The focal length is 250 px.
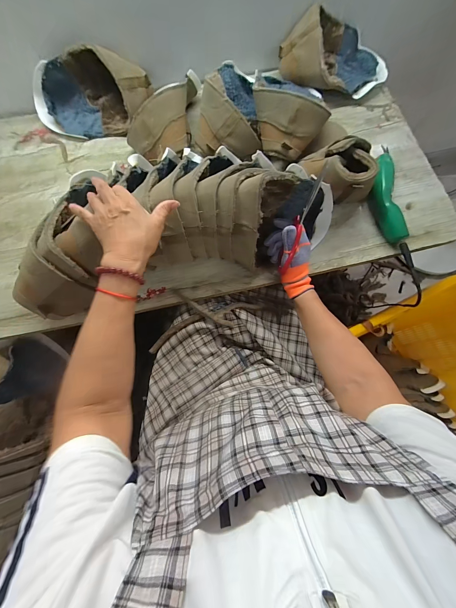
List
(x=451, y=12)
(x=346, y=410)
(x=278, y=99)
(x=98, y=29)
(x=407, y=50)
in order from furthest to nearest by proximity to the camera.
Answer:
1. (x=407, y=50)
2. (x=451, y=12)
3. (x=98, y=29)
4. (x=278, y=99)
5. (x=346, y=410)

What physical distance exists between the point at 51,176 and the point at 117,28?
37.4cm

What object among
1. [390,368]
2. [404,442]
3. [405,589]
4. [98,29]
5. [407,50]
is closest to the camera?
[405,589]

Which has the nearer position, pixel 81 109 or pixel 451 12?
pixel 81 109

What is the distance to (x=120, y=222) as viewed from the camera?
0.334 metres

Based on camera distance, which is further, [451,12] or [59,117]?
[451,12]

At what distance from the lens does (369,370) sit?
1.218 feet

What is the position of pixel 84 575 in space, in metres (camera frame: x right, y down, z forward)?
(-0.090, 0.170, 0.157)

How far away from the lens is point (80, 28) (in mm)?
567

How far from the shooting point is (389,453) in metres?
0.229

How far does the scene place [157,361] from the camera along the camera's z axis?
0.497m

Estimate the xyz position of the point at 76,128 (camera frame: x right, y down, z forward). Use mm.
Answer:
(-392, -455, 648)

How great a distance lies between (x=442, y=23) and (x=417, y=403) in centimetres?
181.0

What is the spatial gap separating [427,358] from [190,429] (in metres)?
0.970

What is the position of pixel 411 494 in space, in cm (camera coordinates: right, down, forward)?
(14.0, 14.6, 19.1)

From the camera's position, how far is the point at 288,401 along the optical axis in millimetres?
284

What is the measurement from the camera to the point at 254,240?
0.435m

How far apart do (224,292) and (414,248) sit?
418 millimetres

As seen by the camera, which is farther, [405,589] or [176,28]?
[176,28]

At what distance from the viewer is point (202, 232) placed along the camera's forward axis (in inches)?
17.00

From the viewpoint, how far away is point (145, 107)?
50.8 centimetres

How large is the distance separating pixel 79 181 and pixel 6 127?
0.456 meters

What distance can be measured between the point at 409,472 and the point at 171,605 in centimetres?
19.6
